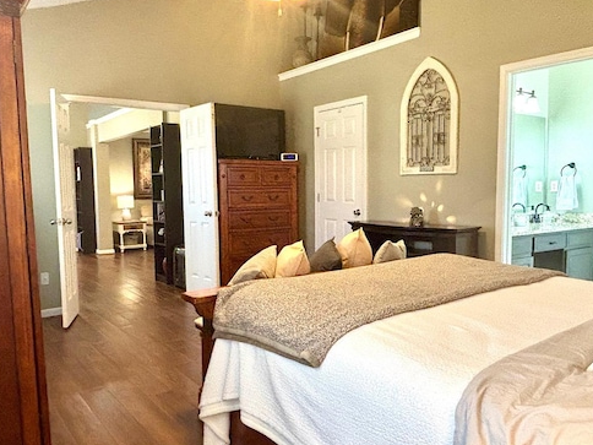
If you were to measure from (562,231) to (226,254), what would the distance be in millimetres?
3367

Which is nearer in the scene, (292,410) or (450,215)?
(292,410)

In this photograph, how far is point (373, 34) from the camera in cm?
543

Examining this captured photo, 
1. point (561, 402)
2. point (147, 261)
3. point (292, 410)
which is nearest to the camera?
point (561, 402)

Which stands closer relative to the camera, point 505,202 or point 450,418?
point 450,418

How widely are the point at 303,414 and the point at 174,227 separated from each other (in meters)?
5.08

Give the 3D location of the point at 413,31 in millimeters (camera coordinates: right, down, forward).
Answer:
(1115, -1823, 4637)

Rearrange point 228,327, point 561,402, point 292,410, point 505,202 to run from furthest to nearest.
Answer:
point 505,202
point 228,327
point 292,410
point 561,402

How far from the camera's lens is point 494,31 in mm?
4015

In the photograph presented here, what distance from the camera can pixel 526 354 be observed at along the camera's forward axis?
1.29m

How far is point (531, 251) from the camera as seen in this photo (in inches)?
167

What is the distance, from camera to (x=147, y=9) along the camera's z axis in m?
5.28

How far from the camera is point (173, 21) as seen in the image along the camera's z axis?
5482 millimetres

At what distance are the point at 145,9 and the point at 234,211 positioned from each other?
94.1 inches

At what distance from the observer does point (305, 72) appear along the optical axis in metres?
5.98

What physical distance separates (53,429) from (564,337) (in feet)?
8.06

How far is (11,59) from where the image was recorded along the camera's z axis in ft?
5.68

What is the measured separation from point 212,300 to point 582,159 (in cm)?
450

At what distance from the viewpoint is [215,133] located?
5.37m

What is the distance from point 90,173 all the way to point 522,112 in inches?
306

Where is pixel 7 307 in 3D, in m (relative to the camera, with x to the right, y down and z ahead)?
(-1.06, 0.31, 1.77)

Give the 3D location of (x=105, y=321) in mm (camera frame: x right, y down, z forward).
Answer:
(-1796, 936, 4545)

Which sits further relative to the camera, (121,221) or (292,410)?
(121,221)
